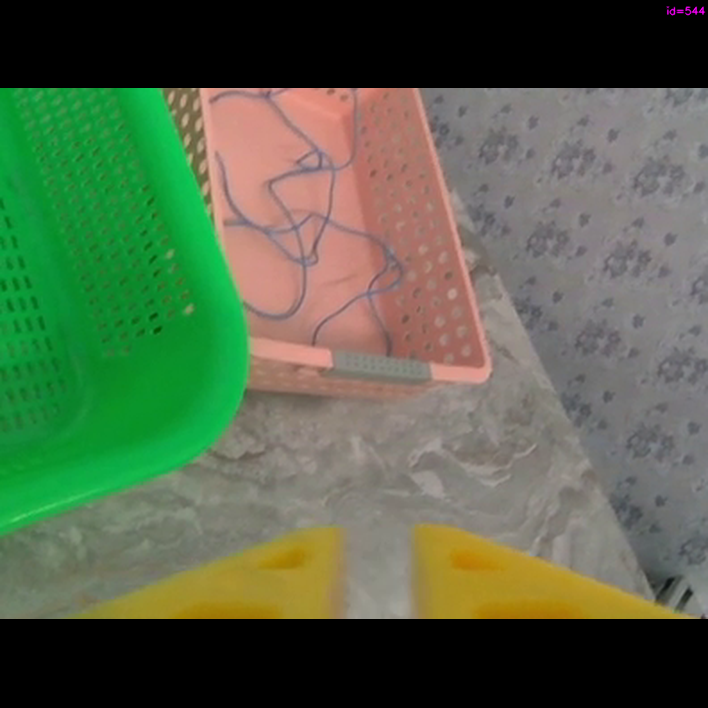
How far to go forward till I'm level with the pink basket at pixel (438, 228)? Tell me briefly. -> 430 millimetres or so.
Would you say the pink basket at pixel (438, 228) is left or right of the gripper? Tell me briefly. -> That's right.
